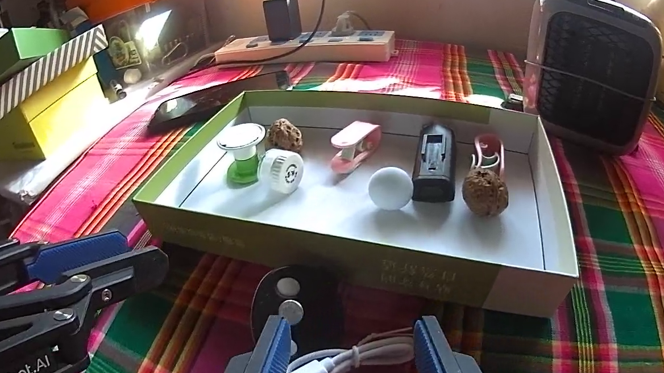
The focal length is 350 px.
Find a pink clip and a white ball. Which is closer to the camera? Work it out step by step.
Pink clip: pixel (356, 146), depth ≈ 23.6 cm
White ball: pixel (390, 189), depth ≈ 19.8 cm
Depths: 19.8 < 23.6
Closer: white ball
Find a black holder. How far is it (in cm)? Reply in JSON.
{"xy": [434, 166], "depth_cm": 20.3}
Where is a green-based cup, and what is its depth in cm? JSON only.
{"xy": [242, 158], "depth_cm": 22.8}
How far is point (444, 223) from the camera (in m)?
0.198
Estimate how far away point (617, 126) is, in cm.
21.3
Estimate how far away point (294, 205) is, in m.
0.218
